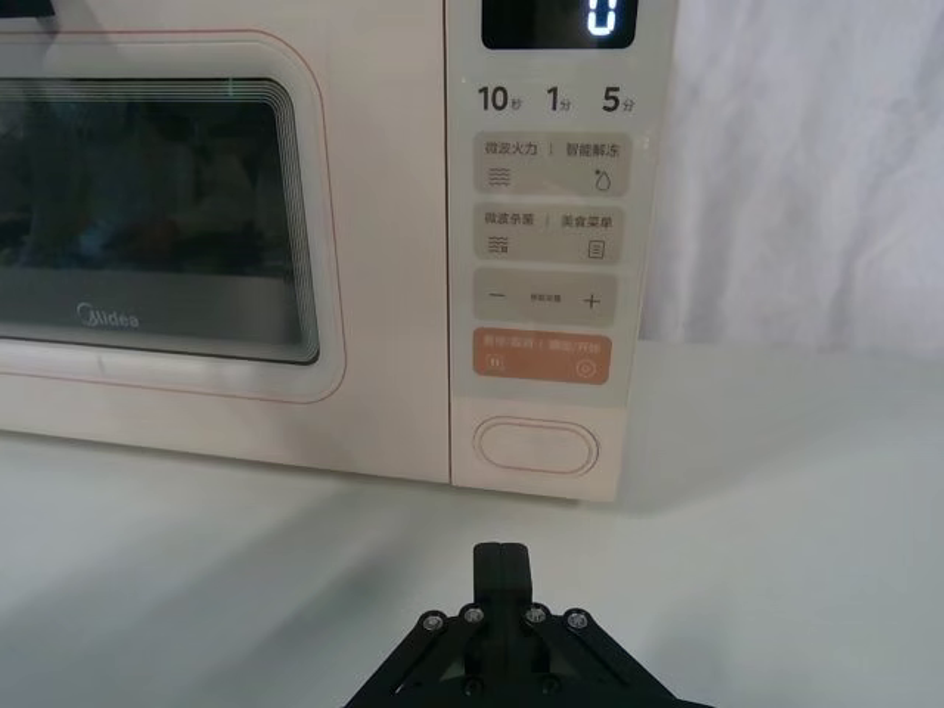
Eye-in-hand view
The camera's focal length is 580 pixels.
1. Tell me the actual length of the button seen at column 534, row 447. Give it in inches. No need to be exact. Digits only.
2
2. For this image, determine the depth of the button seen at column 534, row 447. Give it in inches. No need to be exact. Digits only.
11
